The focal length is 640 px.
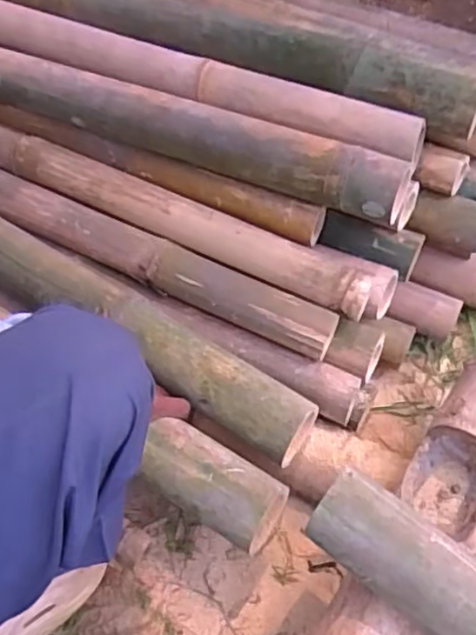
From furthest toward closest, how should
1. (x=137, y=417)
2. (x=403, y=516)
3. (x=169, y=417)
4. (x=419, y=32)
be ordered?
(x=419, y=32) > (x=169, y=417) > (x=403, y=516) > (x=137, y=417)

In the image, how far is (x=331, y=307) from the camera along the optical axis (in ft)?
2.278

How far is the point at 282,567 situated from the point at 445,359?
1.142 feet

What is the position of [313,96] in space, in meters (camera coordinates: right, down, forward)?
(0.087, -0.254, 0.751)

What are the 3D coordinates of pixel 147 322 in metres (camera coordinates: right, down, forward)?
(-0.098, 0.005, 0.694)

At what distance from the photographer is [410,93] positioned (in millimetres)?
716

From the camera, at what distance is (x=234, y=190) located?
757mm

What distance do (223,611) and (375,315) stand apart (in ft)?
1.222

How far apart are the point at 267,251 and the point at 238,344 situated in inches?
4.32

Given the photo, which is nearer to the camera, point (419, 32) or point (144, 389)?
point (144, 389)

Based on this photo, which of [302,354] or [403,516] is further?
[302,354]

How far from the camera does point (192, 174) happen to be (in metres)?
0.775

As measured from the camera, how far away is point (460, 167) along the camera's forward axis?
0.751 meters

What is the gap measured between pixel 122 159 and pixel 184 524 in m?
0.451

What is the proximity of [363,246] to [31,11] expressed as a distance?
0.536m

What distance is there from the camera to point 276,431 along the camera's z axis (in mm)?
646

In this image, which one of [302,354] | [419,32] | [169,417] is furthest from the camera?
[419,32]

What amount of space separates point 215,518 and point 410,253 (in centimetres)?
37.9

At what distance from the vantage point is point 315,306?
69.8 centimetres

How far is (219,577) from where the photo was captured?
0.709 meters

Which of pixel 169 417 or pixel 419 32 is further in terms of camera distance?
pixel 419 32

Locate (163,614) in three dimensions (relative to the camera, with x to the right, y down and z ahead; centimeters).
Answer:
(-8.0, 31.8, 67.9)

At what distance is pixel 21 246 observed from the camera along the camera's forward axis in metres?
0.744
